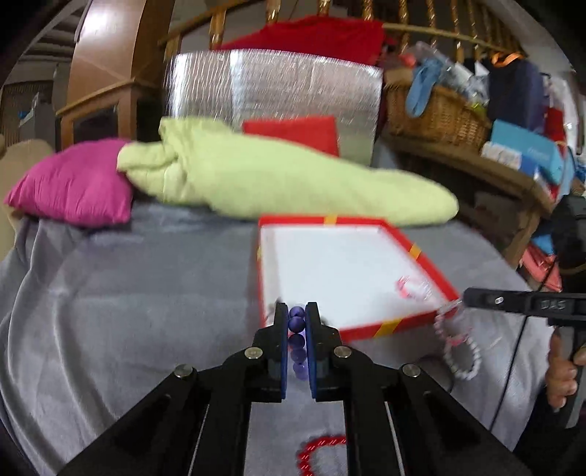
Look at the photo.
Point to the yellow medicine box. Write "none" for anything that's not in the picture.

none

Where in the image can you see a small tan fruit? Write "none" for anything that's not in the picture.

none

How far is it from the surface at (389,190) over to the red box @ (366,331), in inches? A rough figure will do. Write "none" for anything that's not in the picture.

15 inches

